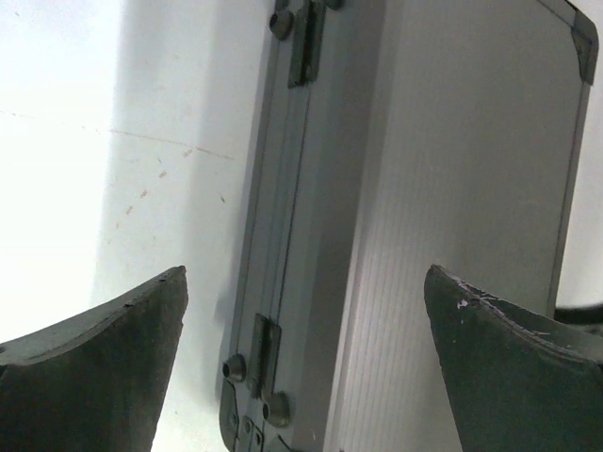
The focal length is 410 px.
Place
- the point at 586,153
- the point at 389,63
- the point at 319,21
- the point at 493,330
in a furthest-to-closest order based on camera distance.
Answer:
the point at 586,153 → the point at 319,21 → the point at 389,63 → the point at 493,330

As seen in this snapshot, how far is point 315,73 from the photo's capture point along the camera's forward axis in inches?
8.04

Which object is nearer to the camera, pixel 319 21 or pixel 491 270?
pixel 319 21

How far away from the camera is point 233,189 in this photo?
0.253m

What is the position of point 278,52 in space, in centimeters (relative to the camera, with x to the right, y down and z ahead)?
(-1.3, -10.2, 23.9)

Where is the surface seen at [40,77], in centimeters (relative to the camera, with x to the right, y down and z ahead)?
(-12.3, -7.0, 19.2)

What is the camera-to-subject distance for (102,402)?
0.089 metres

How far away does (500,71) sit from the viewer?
22.4 centimetres

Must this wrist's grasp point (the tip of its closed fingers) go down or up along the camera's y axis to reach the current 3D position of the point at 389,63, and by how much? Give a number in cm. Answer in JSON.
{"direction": "up", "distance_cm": 9.2}

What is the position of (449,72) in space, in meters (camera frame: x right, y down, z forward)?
(0.074, -0.077, 0.201)

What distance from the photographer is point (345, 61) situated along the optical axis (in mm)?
186

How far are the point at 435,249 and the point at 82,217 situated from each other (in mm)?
183

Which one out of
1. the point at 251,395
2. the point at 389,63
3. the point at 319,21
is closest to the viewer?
the point at 389,63

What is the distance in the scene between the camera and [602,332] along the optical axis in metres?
0.290

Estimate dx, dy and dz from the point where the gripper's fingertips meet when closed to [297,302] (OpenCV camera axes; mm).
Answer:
(-3, 19, 51)

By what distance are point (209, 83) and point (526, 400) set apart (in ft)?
0.722

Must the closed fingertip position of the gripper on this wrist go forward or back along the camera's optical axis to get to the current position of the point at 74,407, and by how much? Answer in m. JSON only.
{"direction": "back", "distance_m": 0.070}

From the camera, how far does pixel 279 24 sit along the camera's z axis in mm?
230

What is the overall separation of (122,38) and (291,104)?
9.3cm

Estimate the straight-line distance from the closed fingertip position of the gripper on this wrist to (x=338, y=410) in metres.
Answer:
0.079

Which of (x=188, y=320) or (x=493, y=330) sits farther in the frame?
(x=188, y=320)

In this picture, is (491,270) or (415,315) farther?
(491,270)

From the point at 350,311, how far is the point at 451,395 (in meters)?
0.069

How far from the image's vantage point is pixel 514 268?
25.7 centimetres

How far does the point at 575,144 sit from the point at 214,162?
25.2cm

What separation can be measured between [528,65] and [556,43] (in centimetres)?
3.7

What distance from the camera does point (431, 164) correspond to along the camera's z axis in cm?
20.0
